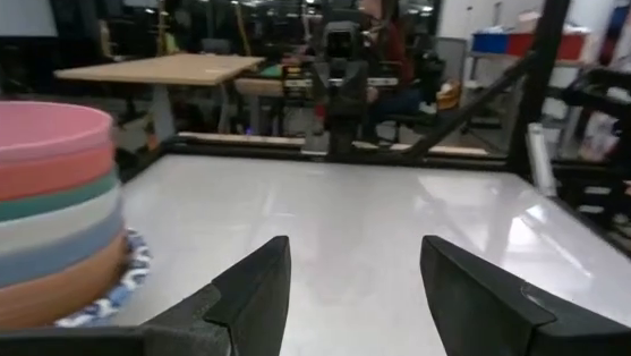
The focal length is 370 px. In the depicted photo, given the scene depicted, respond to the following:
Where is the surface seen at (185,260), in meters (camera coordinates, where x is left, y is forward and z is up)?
(0.149, 0.420, -0.094)

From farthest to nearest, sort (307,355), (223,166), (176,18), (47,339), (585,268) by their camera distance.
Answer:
(176,18), (223,166), (585,268), (307,355), (47,339)

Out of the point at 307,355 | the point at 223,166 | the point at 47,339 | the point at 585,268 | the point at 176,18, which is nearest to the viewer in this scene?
the point at 47,339

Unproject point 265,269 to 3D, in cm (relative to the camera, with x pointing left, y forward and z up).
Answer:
(1.1, 8.2, -2.0)

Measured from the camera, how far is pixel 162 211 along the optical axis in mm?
534

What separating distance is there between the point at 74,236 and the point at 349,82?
46.0cm

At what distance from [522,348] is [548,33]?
73.7 cm

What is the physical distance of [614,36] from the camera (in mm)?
2343

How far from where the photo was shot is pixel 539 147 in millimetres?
674

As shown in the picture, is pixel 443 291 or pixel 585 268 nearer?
pixel 443 291

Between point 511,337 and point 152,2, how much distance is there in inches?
150.17

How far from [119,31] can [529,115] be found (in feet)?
11.442

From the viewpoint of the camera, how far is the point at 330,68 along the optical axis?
61.1 centimetres

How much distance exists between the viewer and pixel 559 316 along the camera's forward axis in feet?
0.194

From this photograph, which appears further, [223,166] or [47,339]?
[223,166]

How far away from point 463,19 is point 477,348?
4.139 meters

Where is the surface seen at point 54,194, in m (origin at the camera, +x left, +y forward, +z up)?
(0.171, 0.241, -0.011)

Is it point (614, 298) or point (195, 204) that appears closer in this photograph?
point (614, 298)

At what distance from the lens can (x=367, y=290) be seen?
0.397 meters

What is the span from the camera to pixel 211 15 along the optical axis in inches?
124.96

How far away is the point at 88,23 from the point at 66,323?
12.381ft

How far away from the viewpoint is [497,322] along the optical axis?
66 mm

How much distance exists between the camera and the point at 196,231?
483 mm
